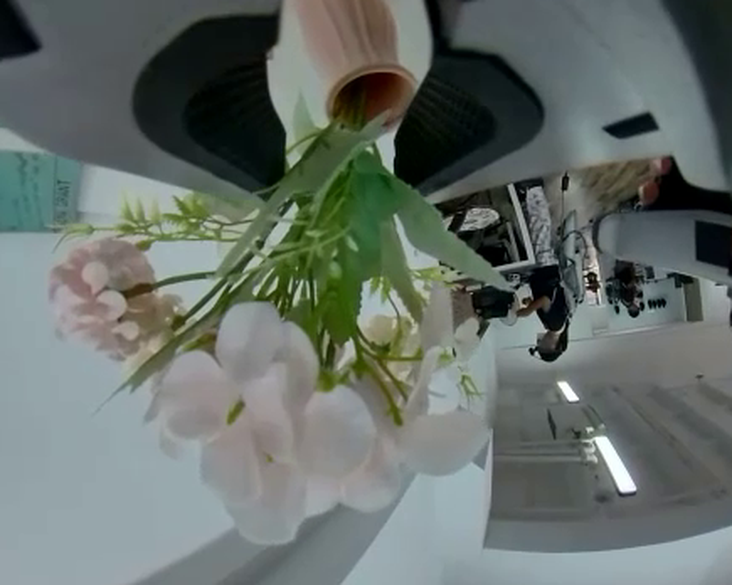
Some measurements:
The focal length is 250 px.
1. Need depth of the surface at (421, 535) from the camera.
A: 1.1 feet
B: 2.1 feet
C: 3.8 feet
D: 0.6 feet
B: 2.1 feet
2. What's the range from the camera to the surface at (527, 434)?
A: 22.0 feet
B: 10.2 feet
B: 10.2 feet
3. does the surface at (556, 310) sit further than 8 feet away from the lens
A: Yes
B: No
B: No
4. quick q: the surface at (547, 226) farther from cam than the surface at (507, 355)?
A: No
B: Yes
A: No
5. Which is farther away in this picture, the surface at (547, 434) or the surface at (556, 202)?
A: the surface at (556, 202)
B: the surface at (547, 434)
B: the surface at (547, 434)
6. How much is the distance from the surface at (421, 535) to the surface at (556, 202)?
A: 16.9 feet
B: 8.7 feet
B: 8.7 feet
